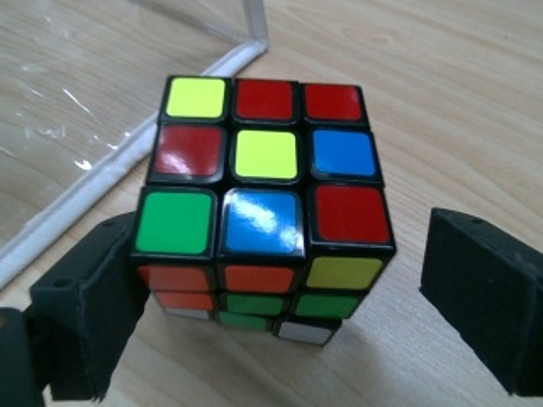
- What's the depth to point (353,231)? [mm] Just the number.
= 67
- Estimate the distance from the camera to point (94,248). [mm] Just the number.
= 72
- When you look at this photo, can you tell me which of the two, point (423,75) or point (4,182), is positioned farther away from the camera that took it?
= point (423,75)
- please estimate depth for point (255,39)
[mm] Just the number.
= 199
- How much is the distance from point (4,182) to point (316,228)? [mm] Just the number.
= 143
